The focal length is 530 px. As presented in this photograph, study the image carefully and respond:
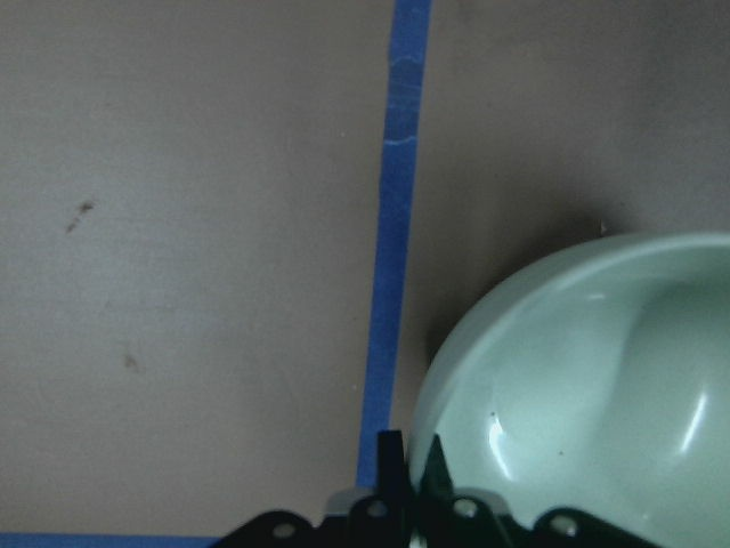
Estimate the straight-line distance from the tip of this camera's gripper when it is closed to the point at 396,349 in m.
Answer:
0.04

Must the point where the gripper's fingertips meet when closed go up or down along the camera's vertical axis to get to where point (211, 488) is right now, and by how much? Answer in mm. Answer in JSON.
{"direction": "down", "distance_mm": 21}

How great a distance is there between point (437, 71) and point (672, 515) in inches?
6.25

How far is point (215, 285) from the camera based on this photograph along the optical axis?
17.1 centimetres

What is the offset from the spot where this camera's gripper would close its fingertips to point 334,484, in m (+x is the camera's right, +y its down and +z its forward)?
(-0.024, 0.020, 0.036)

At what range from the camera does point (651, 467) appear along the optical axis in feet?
0.58

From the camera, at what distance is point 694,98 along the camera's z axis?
160mm

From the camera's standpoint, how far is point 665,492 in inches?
6.86

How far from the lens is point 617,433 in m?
0.18

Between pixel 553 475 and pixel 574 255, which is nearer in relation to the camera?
pixel 574 255

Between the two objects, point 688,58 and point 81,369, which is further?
point 81,369

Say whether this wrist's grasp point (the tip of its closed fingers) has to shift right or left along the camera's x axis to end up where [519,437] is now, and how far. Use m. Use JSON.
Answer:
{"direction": "right", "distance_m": 0.040}

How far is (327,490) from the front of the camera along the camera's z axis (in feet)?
0.65

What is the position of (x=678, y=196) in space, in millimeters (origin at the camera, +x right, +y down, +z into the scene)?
(99, -25, 169)

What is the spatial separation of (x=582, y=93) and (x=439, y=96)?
4.3cm

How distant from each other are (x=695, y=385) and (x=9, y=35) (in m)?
0.23

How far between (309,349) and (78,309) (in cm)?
7.6

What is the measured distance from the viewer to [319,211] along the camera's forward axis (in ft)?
0.54

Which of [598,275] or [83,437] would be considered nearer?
[598,275]

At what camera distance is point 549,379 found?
0.18 meters

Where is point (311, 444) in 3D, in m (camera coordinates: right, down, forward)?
(-0.020, 0.061, 0.191)

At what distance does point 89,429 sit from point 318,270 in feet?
0.33

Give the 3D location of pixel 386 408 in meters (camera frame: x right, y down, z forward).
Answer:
(0.007, 0.047, 0.187)

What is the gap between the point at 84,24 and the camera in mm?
145

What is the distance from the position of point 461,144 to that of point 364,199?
0.110 feet
